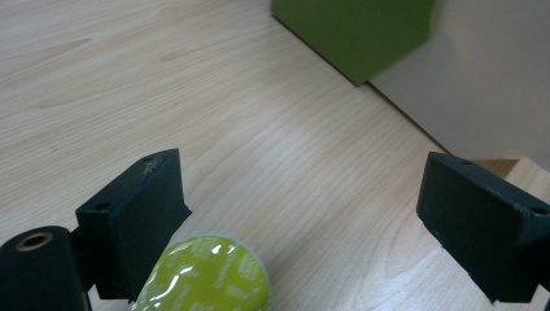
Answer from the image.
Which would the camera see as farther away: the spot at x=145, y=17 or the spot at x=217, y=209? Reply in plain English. The spot at x=145, y=17.
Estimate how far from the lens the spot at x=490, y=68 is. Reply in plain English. Approximately 162mm.
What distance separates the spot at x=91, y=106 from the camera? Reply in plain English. It's roughly 196mm from the lens.
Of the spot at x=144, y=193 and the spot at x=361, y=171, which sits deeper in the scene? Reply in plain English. The more distant is the spot at x=361, y=171.
